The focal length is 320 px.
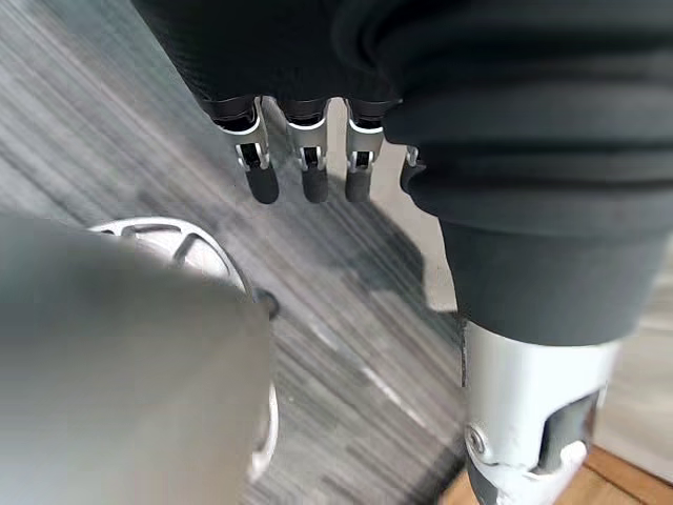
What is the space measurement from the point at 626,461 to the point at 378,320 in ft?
1.61

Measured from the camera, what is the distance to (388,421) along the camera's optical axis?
2.238 feet

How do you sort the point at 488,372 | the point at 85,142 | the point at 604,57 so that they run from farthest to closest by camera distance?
1. the point at 85,142
2. the point at 488,372
3. the point at 604,57

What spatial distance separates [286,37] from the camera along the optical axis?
6.5 centimetres

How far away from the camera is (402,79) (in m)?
0.06

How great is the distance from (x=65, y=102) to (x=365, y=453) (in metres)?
0.83

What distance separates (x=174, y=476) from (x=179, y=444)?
1.1 centimetres

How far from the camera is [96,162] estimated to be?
502mm

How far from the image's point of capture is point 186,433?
138mm

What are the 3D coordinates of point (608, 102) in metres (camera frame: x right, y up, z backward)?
(0.036, 0.022, -0.044)

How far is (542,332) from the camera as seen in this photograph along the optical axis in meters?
0.06

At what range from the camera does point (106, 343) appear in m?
0.14

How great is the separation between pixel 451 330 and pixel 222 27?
0.70m

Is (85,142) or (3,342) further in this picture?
(85,142)

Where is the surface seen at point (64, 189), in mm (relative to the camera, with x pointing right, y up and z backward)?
(-436, 112, -494)

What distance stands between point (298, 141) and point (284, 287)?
1.498 feet

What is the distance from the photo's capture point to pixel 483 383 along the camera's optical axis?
71 mm

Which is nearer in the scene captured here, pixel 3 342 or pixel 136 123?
pixel 3 342

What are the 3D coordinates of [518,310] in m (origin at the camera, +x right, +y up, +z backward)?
(0.033, -0.009, -0.061)

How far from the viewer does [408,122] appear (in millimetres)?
62

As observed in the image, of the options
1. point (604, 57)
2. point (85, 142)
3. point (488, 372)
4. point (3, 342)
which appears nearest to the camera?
point (604, 57)

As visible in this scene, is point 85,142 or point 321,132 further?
point 85,142

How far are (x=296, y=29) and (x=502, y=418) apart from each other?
0.09m
